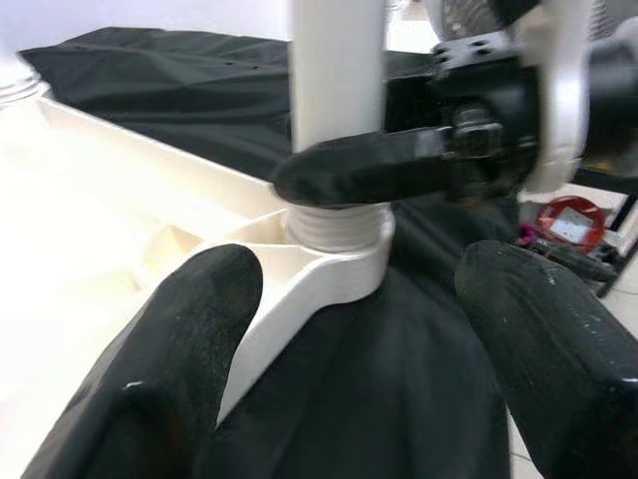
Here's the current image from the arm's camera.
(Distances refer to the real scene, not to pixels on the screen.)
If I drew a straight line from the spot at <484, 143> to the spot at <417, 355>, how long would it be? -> distance from the spot at <484, 143> to the spot at <417, 355> is roughly 0.097 m
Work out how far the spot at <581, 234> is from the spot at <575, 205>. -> The 3D distance between the spot at <581, 234> and the spot at <575, 205> comes to 0.086 m.
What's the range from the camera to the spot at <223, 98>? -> From the look of it, the spot at <223, 98> is 0.351 m from the camera.
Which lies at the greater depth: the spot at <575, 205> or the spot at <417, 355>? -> Between the spot at <575, 205> and the spot at <417, 355>, the object deeper in the scene is the spot at <575, 205>.
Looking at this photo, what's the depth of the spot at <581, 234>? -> The spot at <581, 234> has a depth from the camera of 1.042 m.
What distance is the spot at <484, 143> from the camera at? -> The spot at <484, 143> sits 0.133 m from the camera.
